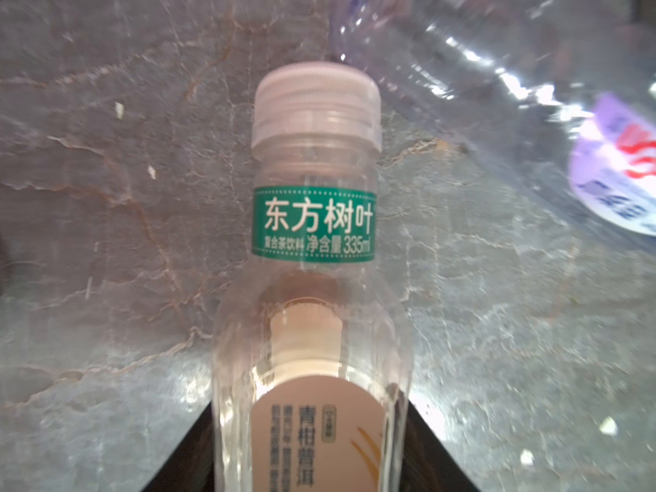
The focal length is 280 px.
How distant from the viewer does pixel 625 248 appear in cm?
15.7

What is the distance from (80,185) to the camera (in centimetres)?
11.7

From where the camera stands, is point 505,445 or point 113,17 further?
point 505,445

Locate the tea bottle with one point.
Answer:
(313, 298)

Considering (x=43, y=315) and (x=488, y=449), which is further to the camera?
(x=488, y=449)

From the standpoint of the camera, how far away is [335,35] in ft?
0.425

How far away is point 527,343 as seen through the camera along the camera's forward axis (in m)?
0.152

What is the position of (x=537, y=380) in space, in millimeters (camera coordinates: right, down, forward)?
(109, 66, 154)

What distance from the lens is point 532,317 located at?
15.2 cm

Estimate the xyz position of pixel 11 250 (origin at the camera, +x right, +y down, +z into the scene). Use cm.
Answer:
(-14.3, 0.2, 11.4)

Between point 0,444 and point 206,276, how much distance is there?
0.393 ft

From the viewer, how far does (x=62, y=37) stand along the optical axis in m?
0.113

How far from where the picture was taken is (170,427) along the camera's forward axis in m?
0.128

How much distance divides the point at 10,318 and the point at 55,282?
26mm

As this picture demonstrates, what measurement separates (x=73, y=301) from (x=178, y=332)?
49 mm

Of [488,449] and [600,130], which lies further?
[488,449]

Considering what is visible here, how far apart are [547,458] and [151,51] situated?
0.275 m

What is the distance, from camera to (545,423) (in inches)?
6.16
